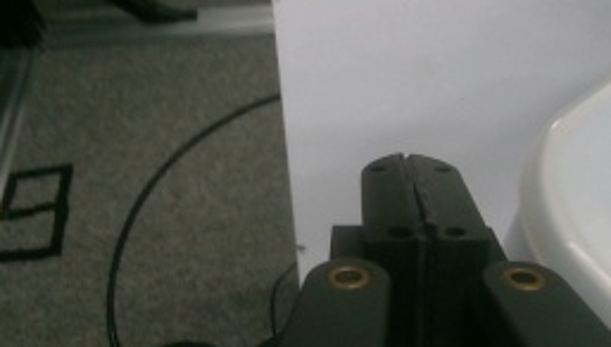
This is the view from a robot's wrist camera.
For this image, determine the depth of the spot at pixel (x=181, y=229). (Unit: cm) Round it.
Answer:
88 centimeters
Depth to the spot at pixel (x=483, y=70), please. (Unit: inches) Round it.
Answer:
7 inches
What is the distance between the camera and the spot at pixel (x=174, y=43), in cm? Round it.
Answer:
116 centimeters
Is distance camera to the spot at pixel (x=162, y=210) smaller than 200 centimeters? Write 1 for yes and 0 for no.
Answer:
1
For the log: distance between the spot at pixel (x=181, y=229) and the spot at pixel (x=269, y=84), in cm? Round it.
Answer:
36 centimeters
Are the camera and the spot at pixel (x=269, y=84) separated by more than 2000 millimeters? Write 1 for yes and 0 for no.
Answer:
0
